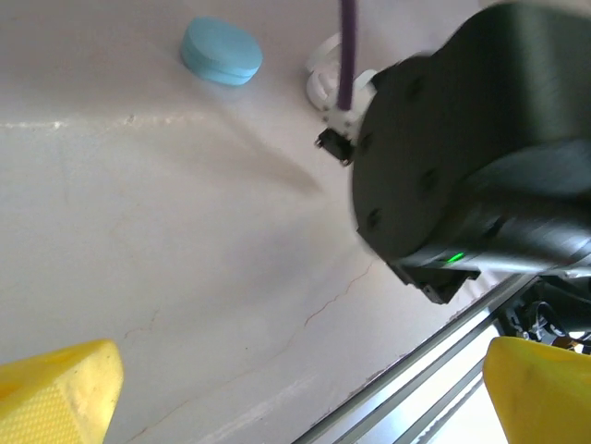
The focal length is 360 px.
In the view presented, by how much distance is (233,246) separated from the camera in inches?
9.91

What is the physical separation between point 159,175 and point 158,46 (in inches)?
3.99

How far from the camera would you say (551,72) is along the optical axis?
69mm

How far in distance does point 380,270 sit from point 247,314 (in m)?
0.14

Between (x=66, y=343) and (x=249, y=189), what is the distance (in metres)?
0.15

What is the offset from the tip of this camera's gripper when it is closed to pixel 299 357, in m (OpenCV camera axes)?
(0.001, 0.061, 0.162)

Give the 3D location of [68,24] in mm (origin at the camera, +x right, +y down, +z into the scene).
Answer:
(-147, -127, 232)

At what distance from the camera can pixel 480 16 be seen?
7.6 cm

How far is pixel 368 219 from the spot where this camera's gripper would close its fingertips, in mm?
44

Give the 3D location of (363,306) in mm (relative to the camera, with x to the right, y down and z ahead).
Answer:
(56, 70, 301)

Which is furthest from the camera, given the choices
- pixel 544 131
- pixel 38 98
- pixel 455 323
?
pixel 455 323

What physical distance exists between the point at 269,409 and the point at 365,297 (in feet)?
0.39

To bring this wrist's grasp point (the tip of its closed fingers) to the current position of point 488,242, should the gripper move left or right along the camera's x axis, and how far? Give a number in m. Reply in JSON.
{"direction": "right", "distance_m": 0.045}

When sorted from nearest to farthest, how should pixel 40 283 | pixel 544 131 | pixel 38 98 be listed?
pixel 544 131 → pixel 40 283 → pixel 38 98

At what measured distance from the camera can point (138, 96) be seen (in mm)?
244

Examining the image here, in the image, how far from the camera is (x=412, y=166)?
0.09 metres

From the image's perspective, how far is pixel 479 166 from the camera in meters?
0.07

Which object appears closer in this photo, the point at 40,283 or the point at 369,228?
the point at 369,228

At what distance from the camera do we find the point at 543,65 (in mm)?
69

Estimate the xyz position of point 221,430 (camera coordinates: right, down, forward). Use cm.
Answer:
(-4.4, 12.4, 21.4)

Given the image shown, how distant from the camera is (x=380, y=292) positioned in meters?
0.32

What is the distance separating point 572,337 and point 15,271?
1.784 ft

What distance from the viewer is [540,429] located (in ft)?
0.24

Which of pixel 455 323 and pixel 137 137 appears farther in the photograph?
pixel 455 323

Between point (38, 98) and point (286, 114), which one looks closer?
point (38, 98)

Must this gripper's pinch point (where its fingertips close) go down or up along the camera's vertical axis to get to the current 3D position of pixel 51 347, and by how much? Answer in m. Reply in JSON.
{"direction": "down", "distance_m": 0.028}

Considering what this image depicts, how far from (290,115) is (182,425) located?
0.24 m
